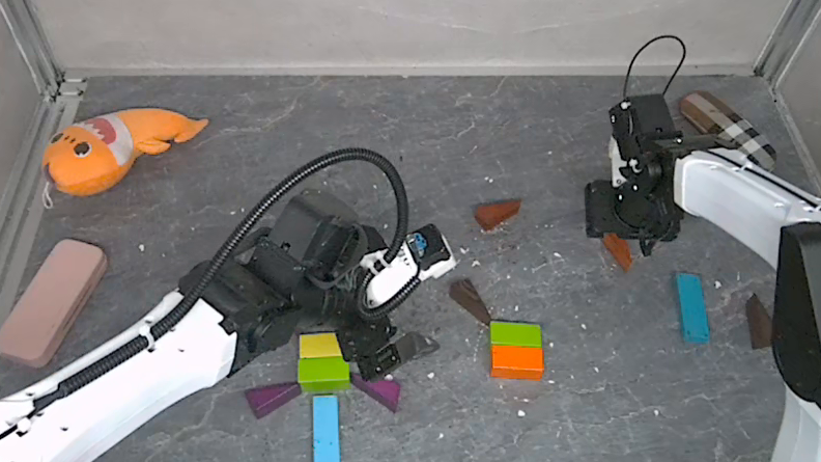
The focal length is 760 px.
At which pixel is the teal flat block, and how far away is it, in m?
(694, 299), 0.965 m
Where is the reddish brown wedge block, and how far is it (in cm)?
(490, 214), 104.0 cm
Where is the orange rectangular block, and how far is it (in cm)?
(512, 362), 89.7 cm
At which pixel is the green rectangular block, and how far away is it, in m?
(313, 373), 0.889 m
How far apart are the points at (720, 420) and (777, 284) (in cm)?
39.4
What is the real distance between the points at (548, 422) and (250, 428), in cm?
34.6
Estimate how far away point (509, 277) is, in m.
0.999
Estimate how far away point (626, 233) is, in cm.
90.1
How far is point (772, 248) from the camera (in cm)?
59.0
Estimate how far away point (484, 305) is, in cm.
95.5
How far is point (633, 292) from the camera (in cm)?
98.4
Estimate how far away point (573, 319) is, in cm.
95.7
